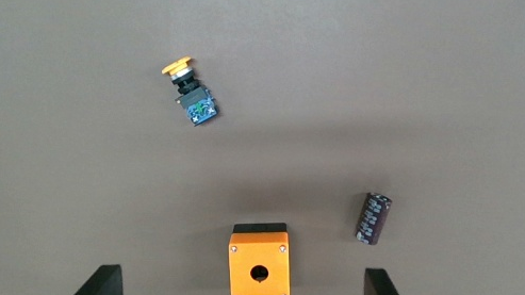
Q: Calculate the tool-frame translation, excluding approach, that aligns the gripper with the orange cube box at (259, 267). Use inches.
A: Left: 0.2 inches / down: 5.9 inches.
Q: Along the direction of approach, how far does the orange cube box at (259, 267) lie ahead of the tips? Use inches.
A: Roughly 12.9 inches.
